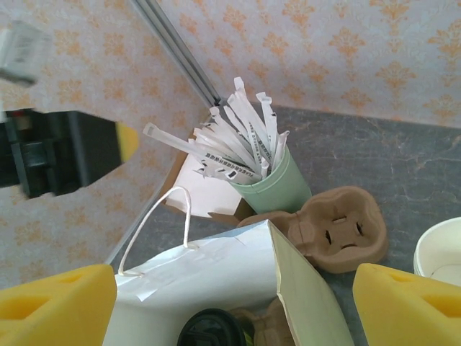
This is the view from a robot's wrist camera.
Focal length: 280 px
How far away along the pointing direction is the takeout coffee at [212, 330] from the gripper fingertips? I need it in inches. Answer: about 5.9 inches
Work out how much the end effector should move sideways and vertically to point at the takeout coffee at [212, 330]. I need it in inches. Answer: left by 1.0 inches; down by 9.7 inches
Given the gripper's current pointing direction, how far ahead of the fingertips is the paper bag at [216, 271]? I need it in inches. Answer: about 6.2 inches
Is the paper bag at [216, 271] located at the right of the gripper, in this picture? Answer: no
